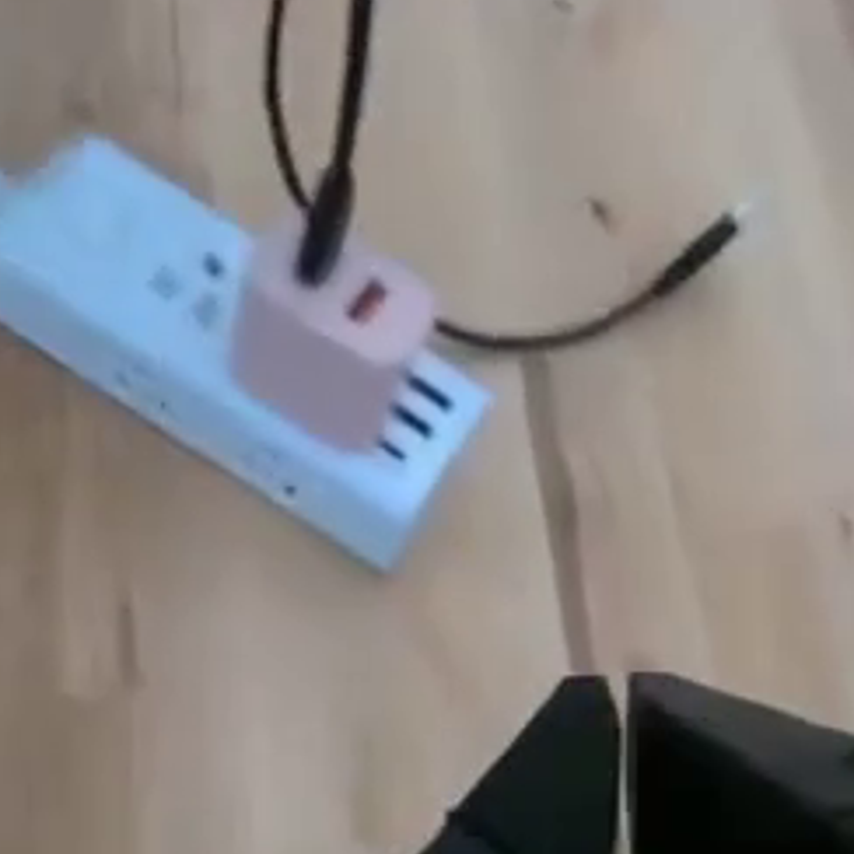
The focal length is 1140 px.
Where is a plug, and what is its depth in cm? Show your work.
Position in the image: (330, 337)
Edges: (243, 296), (407, 374)
Size in the image = sqrt((407 - 243)^2 + (374 - 296)^2) = 182 px
True size: about 3.9 cm
Depth = focal length * true size / size in the image = 1140 * 3.9 / 182 = 24.4 cm
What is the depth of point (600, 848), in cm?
6.7
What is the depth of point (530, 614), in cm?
32.4
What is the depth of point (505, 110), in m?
0.39
